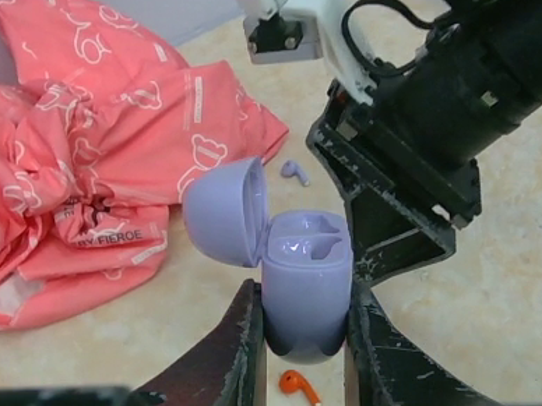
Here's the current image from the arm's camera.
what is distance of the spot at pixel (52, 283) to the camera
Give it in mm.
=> 430 mm
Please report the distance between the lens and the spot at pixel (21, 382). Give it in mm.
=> 388 mm
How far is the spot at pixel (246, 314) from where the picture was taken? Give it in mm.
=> 116 mm
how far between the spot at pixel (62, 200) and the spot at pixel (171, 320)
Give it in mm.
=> 122 mm
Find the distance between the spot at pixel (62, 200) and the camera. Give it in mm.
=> 420 mm
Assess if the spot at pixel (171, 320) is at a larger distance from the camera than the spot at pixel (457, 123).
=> yes
